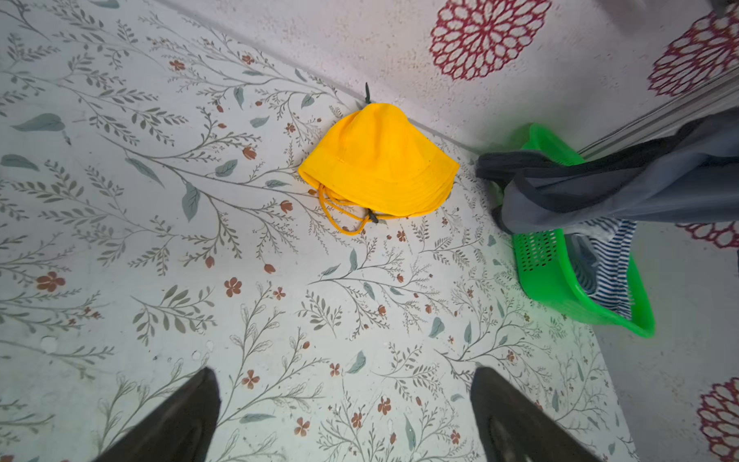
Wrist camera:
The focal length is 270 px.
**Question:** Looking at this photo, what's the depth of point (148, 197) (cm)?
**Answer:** 24.4 cm

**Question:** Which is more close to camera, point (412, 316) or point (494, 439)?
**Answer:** Point (494, 439)

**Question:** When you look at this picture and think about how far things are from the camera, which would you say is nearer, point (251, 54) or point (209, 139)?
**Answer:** Point (209, 139)

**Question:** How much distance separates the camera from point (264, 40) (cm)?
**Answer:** 40.7 cm

